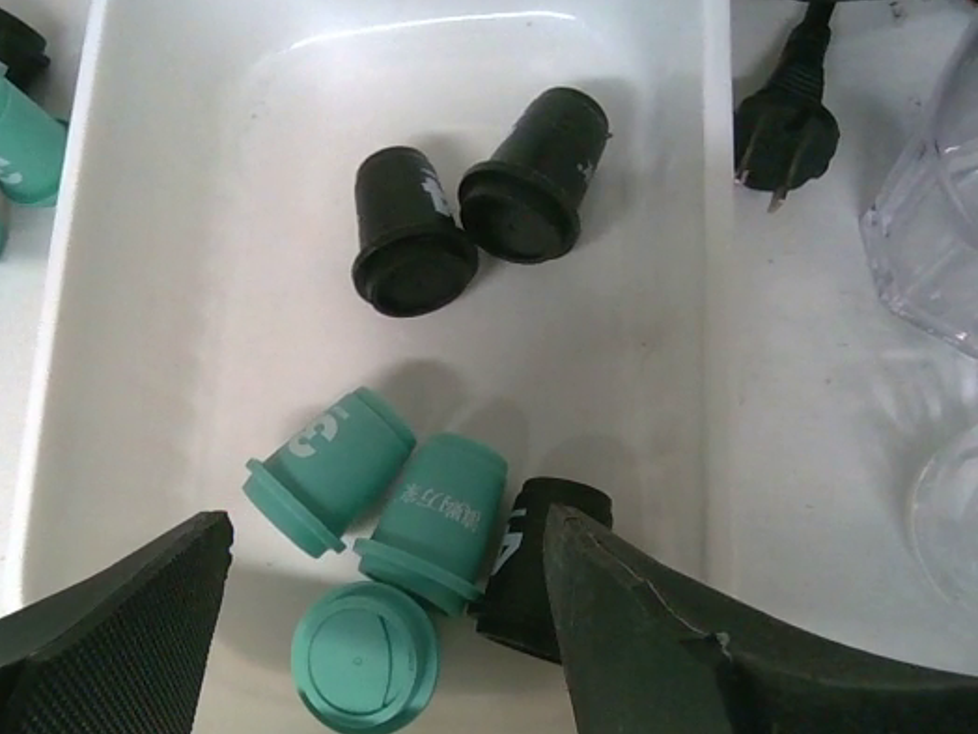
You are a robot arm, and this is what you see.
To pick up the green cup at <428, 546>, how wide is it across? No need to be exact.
Roughly 3 centimeters.
